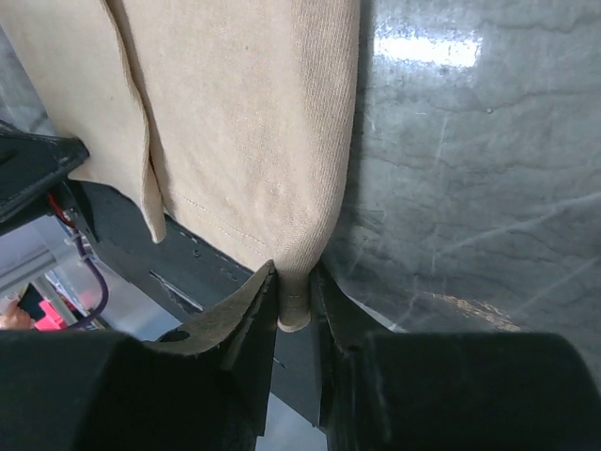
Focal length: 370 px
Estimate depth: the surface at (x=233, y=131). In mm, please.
132 mm.
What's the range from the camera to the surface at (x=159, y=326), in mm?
392 mm.
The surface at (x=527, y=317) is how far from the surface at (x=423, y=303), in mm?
32 mm.
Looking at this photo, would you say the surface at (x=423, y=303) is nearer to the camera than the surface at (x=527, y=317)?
No.
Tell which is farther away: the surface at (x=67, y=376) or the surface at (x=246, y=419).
The surface at (x=246, y=419).
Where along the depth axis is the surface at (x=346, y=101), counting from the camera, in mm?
97 mm.
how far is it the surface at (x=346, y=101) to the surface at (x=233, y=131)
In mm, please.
51 mm.
